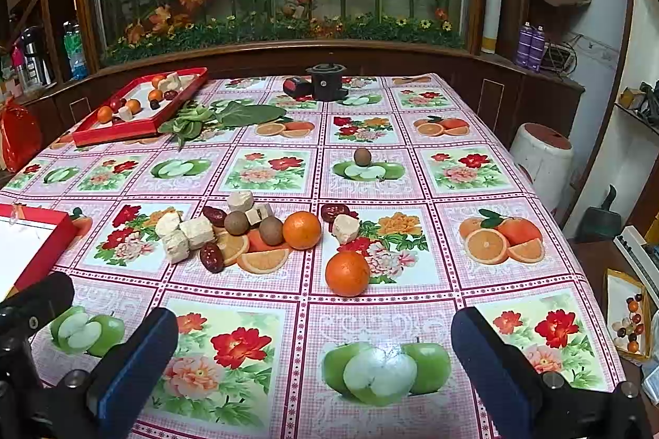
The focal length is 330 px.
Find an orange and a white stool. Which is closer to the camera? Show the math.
Orange: at (347, 273), depth ≈ 21.6 cm
White stool: at (542, 156), depth ≈ 92.5 cm
Compare the depths: 21.6 < 92.5
Answer: orange
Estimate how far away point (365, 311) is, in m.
0.219
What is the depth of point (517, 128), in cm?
112.8
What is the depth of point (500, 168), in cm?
33.3
